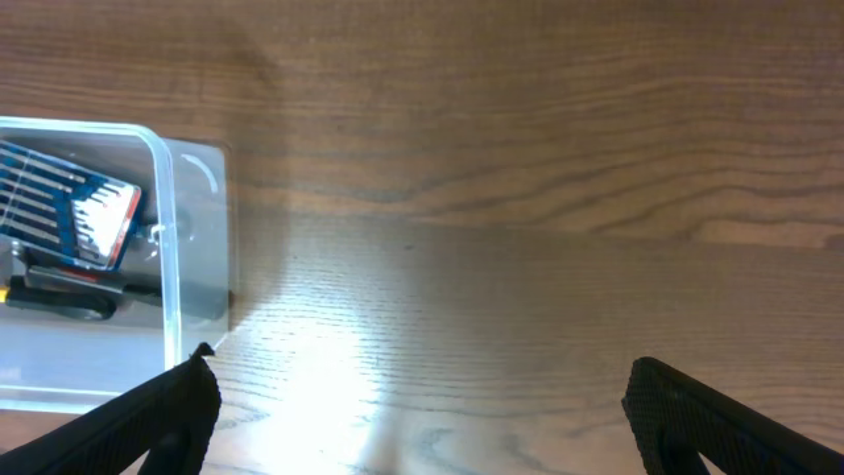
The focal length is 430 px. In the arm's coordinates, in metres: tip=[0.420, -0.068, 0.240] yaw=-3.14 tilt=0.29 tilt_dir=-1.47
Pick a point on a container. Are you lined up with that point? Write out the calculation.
Container: at (74, 362)
Spot straight below the gripper: (428, 236)
Error right in the picture ≈ -0.317 m
Error up in the picture ≈ -0.119 m
Picture right, in the arm's axes = (cos(yaw), sin(yaw)) = (cos(-3.14), sin(-3.14)) = (-1.000, -0.002)
Picture up, in the arm's axes = (-sin(yaw), cos(yaw)) = (0.002, -1.000)
Move = error right × picture right + error up × picture up = -0.317 × (-1.000, -0.002) + (-0.119) × (0.002, -1.000) = (0.317, 0.120) m
New position = tip + move = (0.420, -0.068) + (0.317, 0.120) = (0.737, 0.052) m
Distance to move = √(0.317² + 0.120²) = 0.339 m
Lined up (within 0.02 m)? 0.339 ≥ 0.02, so no
